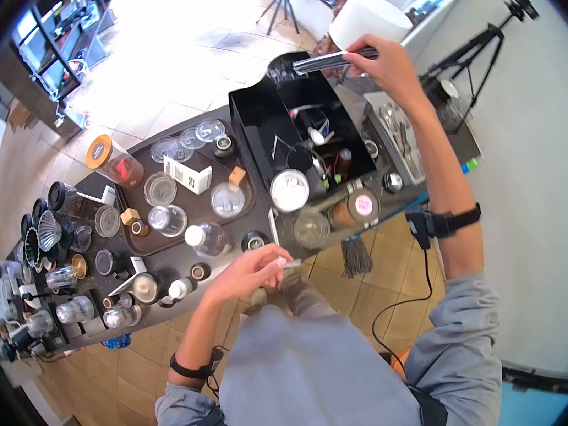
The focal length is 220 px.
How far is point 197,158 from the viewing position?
63.9cm

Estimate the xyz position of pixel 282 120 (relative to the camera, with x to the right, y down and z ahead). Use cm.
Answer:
(-0.8, -31.2, 69.5)

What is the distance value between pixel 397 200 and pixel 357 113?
0.388 metres

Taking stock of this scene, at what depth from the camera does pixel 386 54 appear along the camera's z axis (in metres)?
0.215

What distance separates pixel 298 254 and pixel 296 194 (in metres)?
0.213

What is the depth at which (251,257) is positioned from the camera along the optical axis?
1.153 feet

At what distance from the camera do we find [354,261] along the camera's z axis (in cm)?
157.7

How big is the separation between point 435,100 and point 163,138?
4.638ft

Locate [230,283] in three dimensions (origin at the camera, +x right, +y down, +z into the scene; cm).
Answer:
(-8.6, 11.2, 33.2)

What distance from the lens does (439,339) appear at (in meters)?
0.186

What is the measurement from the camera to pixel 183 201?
621mm

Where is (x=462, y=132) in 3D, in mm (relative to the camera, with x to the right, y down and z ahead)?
(1221, -563, 1055)

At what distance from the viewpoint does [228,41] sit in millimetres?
1898

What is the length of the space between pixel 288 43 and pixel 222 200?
90.87 inches

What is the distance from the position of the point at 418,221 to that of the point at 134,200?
0.767m

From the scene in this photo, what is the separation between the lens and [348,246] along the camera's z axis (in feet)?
5.180

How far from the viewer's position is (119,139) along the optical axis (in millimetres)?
1489
